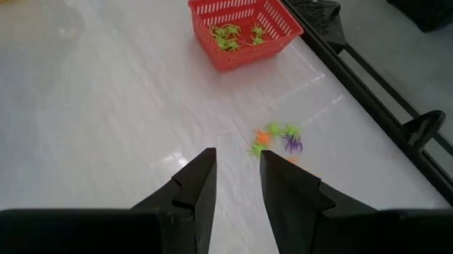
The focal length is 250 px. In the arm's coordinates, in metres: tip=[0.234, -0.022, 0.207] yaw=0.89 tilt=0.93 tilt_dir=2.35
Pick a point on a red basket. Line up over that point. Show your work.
Red basket: at (244, 25)
Spot straight below the gripper: (200, 226)
Offset right in the picture ≈ 0.061 m
Offset up in the picture ≈ 0.331 m
Picture right, in the arm's axes = (cos(yaw), sin(yaw)) = (cos(0.89), sin(0.89)) = (0.629, 0.777)
Picture up, in the arm's axes = (-sin(yaw), cos(yaw)) = (-0.777, 0.629)
Move = offset right × picture right + offset up × picture up = 0.061 × (0.629, 0.777) + 0.331 × (-0.777, 0.629) = (-0.219, 0.256) m
Target = tip + move = (0.234, -0.022) + (-0.219, 0.256) = (0.015, 0.234) m
Length of the move = √((-0.219)² + 0.256²) = 0.337 m
Already lined up (within 0.02 m)? 0.337 ≥ 0.02, so no
